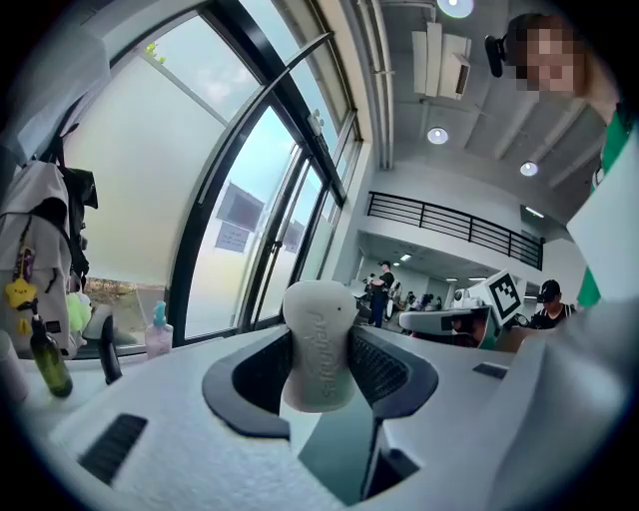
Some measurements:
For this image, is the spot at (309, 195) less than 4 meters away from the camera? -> yes
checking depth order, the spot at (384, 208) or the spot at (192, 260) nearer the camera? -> the spot at (192, 260)
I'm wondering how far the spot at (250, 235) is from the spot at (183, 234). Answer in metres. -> 0.64 meters
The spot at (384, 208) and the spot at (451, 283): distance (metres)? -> 5.06 meters
